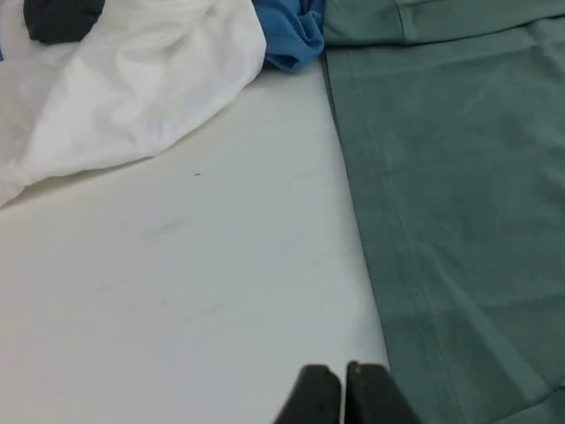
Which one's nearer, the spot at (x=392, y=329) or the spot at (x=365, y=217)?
The spot at (x=392, y=329).

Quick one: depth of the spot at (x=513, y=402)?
25.7cm, roughly.

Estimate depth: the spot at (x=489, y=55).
Somewhere near 46.9cm.

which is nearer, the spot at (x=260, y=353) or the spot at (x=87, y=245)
It looks like the spot at (x=260, y=353) is nearer.

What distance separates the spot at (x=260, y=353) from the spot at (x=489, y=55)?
Just about 27.6cm.

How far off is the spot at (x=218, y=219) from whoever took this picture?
Depth: 38.1cm.

